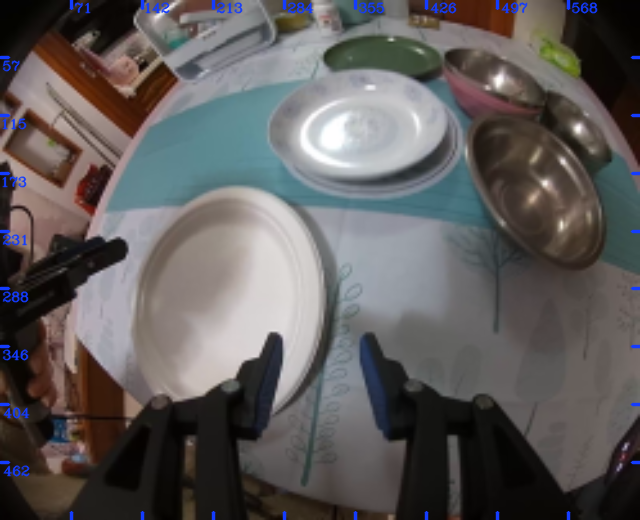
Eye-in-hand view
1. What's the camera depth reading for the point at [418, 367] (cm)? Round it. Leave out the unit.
16
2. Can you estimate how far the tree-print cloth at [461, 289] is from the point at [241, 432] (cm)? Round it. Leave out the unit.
17
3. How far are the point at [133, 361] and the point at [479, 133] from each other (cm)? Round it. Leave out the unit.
43
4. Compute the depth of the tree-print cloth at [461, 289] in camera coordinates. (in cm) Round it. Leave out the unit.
17
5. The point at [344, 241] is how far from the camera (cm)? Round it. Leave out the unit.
20
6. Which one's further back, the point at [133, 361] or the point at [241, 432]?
point at [133, 361]
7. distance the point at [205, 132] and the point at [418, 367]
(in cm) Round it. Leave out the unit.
40
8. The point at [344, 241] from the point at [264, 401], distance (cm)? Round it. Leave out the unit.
15
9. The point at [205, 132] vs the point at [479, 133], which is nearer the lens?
point at [479, 133]
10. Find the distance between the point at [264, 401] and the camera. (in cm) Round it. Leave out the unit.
8
